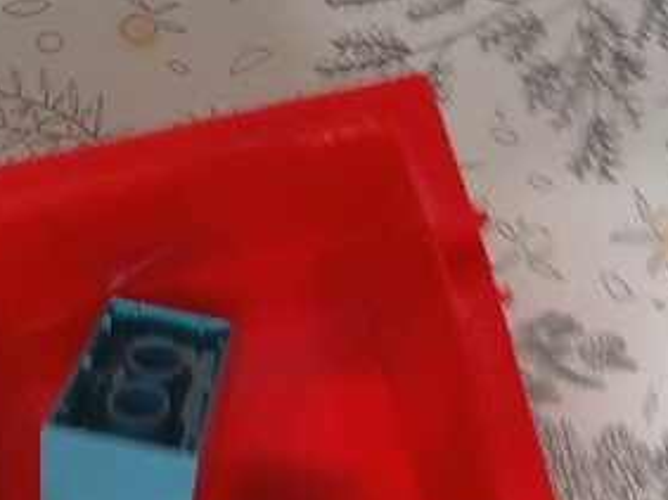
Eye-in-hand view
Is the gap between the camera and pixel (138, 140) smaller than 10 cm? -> no
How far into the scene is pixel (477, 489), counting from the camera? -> 16.8 cm
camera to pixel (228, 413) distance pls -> 22.3 cm
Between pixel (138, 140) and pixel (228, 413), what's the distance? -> 8.6 cm
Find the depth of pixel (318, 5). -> 25.3 cm
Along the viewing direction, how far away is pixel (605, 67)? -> 25.6 cm
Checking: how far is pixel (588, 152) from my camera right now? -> 24.9 cm
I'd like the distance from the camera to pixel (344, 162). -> 17.2 cm
